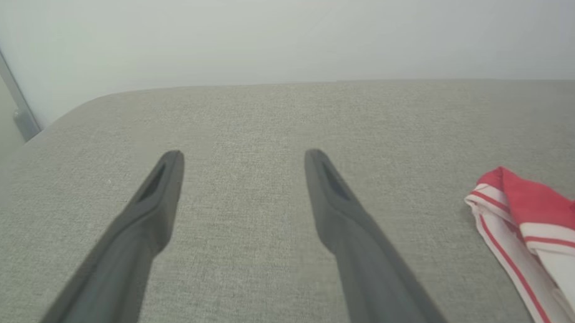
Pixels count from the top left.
Which one is farther, camera-wise: the surface at (117, 168) or the surface at (175, 53)? Answer in a sentence.
Looking at the surface at (117, 168) and the surface at (175, 53), the one further back is the surface at (175, 53).

Tell me the distance from the viewpoint to the surface at (421, 38). Give it in centimetres. Tell me briefly.
The depth at the surface at (421, 38) is 61 centimetres.

What's the distance from my viewpoint to the surface at (72, 75) (centimetres)? Answer in a sentence.
The estimated depth of the surface at (72, 75) from the camera is 69 centimetres.

What's the depth of the surface at (321, 90) in this frame (centimetres)? Answer in a sentence.
From the lens, the surface at (321, 90) is about 45 centimetres away.

Tell me by how much the surface at (30, 81) is farther from the camera than the surface at (459, 22). Give it in centimetres. Answer in a sentence.
The front-to-back separation from the surface at (459, 22) back to the surface at (30, 81) is 12 centimetres.

Distance, the surface at (459, 22) to the surface at (321, 90) (centimetres)? Answer in a sentence.
The surface at (321, 90) lies at a distance from the surface at (459, 22) of about 36 centimetres.

